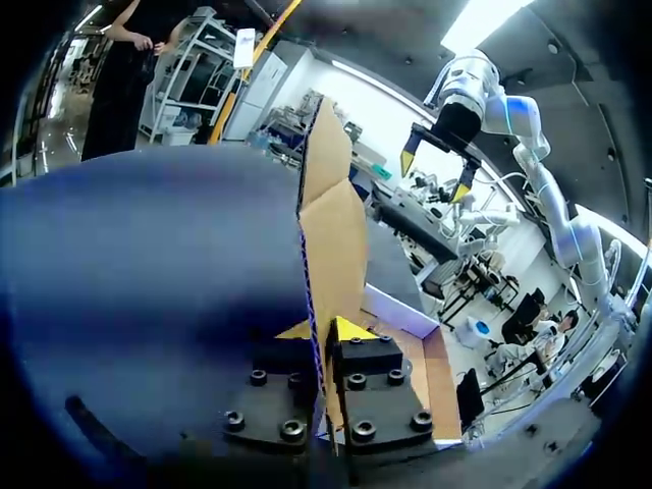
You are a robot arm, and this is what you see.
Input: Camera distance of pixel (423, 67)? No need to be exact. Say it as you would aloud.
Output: two hundred ninety-seven centimetres
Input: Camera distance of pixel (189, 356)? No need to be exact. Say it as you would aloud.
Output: twelve centimetres
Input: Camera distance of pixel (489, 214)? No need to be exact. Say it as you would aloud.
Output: one hundred seventeen centimetres
